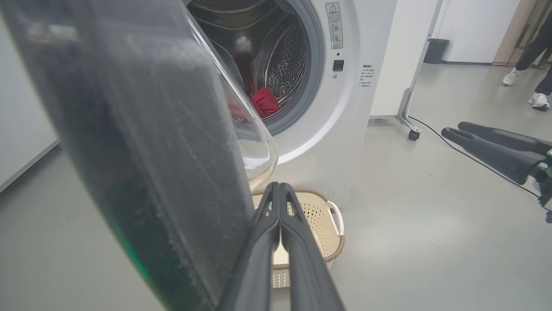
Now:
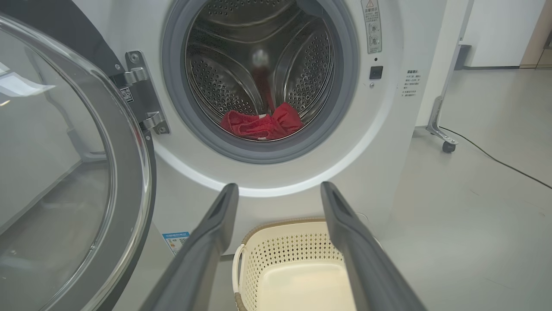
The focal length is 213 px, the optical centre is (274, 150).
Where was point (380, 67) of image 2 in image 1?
[341, 61]
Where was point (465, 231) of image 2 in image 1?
[416, 205]
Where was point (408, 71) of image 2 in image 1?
[363, 66]
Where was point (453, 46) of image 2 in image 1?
[422, 41]
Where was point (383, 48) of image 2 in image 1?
[344, 45]
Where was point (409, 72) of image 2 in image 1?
[365, 66]
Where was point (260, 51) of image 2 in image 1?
[243, 37]
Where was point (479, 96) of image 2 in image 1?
[450, 90]
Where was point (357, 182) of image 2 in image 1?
[322, 158]
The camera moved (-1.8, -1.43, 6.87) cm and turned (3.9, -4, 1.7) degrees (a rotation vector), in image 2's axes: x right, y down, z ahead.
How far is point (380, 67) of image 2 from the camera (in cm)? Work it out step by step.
Same point in image 1: (341, 61)
Lens distortion: small
Corrected for the turn = (341, 61) rotated by (-3.9, 4, -1.7) degrees = (353, 74)
Parallax in x = 353 - 380 = -27 px
Pixels from centre = 353 - 274 = 79 px
Depth = (focal length * move right - pixels from centre * move ahead) / parallax = (213 * (-1.8) - 79 * 6.87) / (-27) = (-383.4 - 542.73) / (-27) = -926.13 / (-27) = 34.3 cm
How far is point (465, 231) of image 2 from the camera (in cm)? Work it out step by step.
Same point in image 1: (416, 205)
Lens distortion: too large to triangulate
Estimated depth ≈ 57.9 cm
